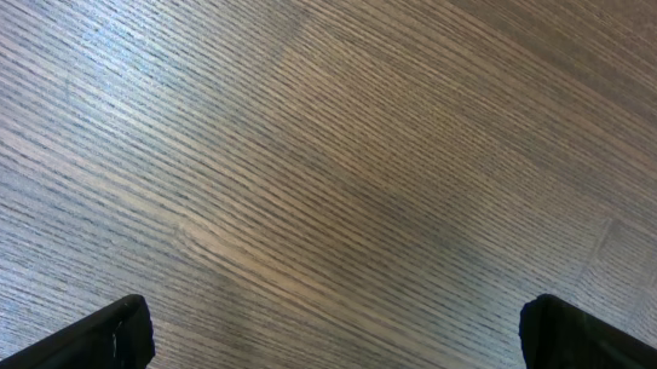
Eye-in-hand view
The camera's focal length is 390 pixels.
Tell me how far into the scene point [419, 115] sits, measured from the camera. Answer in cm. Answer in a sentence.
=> I'd estimate 15.8 cm.
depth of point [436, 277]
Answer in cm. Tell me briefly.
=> Around 16.3 cm.
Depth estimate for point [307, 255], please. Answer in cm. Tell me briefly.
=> 15.3 cm or so.
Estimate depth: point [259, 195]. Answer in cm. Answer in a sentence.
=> I'd say 14.9 cm.
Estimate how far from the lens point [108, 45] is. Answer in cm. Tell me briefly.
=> Maybe 13.9 cm.
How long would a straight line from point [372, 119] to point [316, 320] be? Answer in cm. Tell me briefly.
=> 8.2 cm or so.
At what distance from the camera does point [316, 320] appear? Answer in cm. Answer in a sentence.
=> Point [316, 320] sits about 15.5 cm away.
